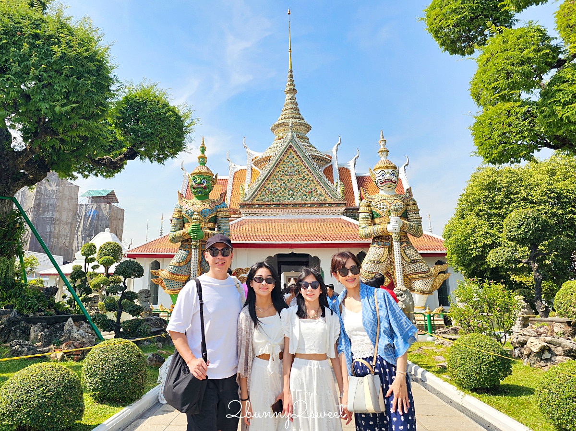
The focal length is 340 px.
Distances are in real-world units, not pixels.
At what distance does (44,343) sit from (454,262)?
12.4 metres

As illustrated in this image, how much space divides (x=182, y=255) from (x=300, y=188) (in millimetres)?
7347

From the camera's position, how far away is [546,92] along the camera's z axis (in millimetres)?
5602

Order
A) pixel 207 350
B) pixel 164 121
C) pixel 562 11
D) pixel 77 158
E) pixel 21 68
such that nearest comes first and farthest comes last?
pixel 207 350
pixel 562 11
pixel 21 68
pixel 77 158
pixel 164 121

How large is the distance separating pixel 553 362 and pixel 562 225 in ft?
27.1

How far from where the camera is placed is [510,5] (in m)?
6.43

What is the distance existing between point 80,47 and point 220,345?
27.8 feet

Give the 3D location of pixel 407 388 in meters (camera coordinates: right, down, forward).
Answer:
(0.81, 1.17, 2.34)

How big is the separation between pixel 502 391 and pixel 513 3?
261 inches

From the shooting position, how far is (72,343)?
6512 mm

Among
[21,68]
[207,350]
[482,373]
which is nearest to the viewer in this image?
[207,350]

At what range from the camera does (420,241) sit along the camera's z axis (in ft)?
45.8

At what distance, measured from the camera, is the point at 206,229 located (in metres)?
7.07

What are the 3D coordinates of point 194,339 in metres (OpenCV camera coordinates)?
(-0.65, 0.85, 2.37)

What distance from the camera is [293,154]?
46.1 feet

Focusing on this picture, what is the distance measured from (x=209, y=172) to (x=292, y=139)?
24.3 ft

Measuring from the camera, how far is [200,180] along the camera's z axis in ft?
24.1

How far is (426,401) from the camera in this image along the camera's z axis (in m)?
4.43

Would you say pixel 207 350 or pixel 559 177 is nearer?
pixel 207 350

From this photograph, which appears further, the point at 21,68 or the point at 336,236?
the point at 336,236

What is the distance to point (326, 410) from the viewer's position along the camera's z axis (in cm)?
233

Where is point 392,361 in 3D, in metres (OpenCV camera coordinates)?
(0.73, 1.01, 2.38)
